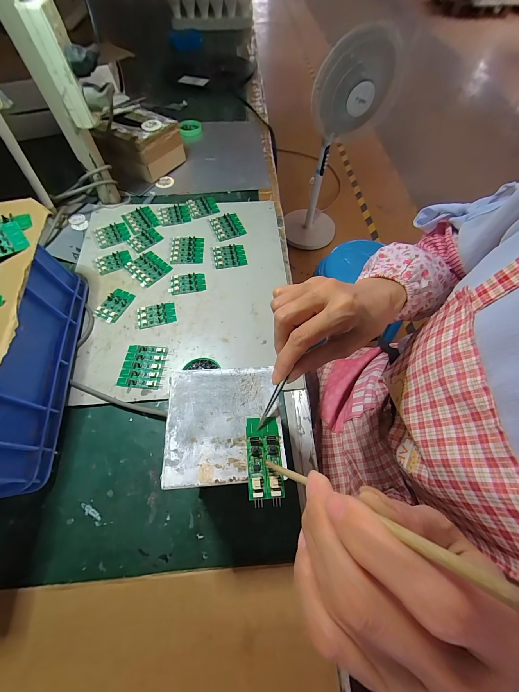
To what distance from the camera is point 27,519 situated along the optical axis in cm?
32.0

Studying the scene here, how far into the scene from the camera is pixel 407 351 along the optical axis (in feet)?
0.99

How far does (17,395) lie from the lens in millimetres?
314

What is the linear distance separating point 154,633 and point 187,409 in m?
0.25

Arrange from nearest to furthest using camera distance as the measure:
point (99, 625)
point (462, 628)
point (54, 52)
point (462, 628)
point (99, 625)
point (54, 52)

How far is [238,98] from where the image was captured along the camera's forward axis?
0.89 metres

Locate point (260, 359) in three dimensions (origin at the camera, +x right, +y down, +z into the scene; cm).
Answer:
(0.2, 2.1, 42.5)

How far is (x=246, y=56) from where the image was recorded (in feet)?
3.56

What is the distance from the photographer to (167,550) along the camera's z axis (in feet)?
1.01

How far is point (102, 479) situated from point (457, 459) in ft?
1.30

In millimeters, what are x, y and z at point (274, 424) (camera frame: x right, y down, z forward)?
(14, 70, 233)

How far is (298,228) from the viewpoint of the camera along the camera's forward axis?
164.6cm

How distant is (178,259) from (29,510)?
1.428 feet

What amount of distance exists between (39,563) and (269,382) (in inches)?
13.22

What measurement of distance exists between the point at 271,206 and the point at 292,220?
118.1 cm

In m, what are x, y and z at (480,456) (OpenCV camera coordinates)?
(0.166, 0.083, 0.197)

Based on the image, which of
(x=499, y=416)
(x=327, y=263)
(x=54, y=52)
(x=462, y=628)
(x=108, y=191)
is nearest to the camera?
(x=462, y=628)

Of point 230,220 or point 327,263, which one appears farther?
point 327,263

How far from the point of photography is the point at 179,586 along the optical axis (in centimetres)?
28.8

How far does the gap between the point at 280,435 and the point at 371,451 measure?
249 millimetres

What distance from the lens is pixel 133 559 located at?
304 millimetres
